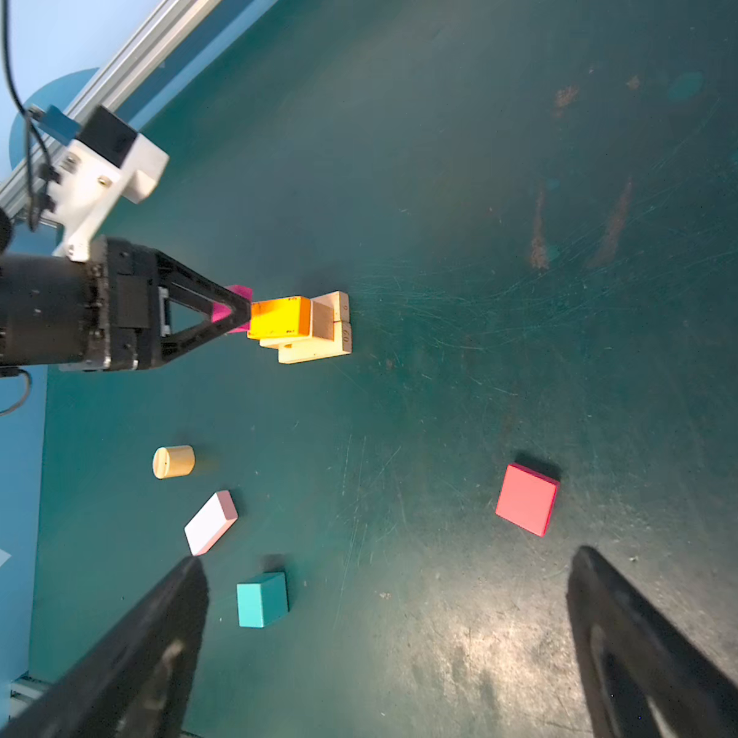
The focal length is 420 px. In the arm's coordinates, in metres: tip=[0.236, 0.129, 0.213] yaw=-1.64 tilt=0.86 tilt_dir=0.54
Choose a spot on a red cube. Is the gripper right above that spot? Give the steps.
Red cube: at (530, 490)
Going straight down, the gripper lands at: (547, 486)
Gap right in the image: about -0.010 m
Gap up in the image: about -0.003 m
Image right, in the arm's axes = (cos(yaw), sin(yaw)) = (cos(-1.64), sin(-1.64)) = (-0.069, -0.998)
Image up, in the arm's axes = (-sin(yaw), cos(yaw)) = (0.998, -0.069)
Move = gap right * image right + gap up * image up = -0.010 * (-0.069, -0.998) + (-0.003) * (0.998, -0.069) = (-0.002, 0.010) m
Goal = tip + move = (0.236, 0.129) + (-0.002, 0.010) = (0.234, 0.139) m
Length of the move = sqrt((-0.002)^2 + 0.010^2) = 0.010 m
Lined up (within 0.02 m)? 0.010 < 0.02, so yes
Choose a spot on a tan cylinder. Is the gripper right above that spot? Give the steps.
Tan cylinder: at (173, 459)
Going straight down, the gripper lands at: (547, 486)
Gap right in the image: about -0.370 m
Gap up in the image: about 0.003 m
Image right, in the arm's axes = (cos(yaw), sin(yaw)) = (cos(-1.64), sin(-1.64)) = (-0.069, -0.998)
Image up, in the arm's axes = (-sin(yaw), cos(yaw)) = (0.998, -0.069)
Move = gap right * image right + gap up * image up = -0.370 * (-0.069, -0.998) + 0.003 * (0.998, -0.069) = (0.029, 0.369) m
Goal = tip + move = (0.236, 0.129) + (0.029, 0.369) = (0.265, 0.498) m
Length of the move = sqrt(0.029^2 + 0.369^2) = 0.370 m
Lined up (within 0.02 m)? 0.370 >= 0.02, so no
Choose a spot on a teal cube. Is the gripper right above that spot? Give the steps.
Teal cube: at (259, 593)
Going straight down, the gripper lands at: (547, 486)
Gap right in the image: about -0.229 m
Gap up in the image: about -0.091 m
Image right, in the arm's axes = (cos(yaw), sin(yaw)) = (cos(-1.64), sin(-1.64)) = (-0.069, -0.998)
Image up, in the arm's axes = (-sin(yaw), cos(yaw)) = (0.998, -0.069)
Move = gap right * image right + gap up * image up = -0.229 * (-0.069, -0.998) + (-0.091) * (0.998, -0.069) = (-0.075, 0.235) m
Goal = tip + move = (0.236, 0.129) + (-0.075, 0.235) = (0.161, 0.364) m
Length of the move = sqrt((-0.075)^2 + 0.235^2) = 0.247 m
Lined up (within 0.02 m)? 0.247 >= 0.02, so no
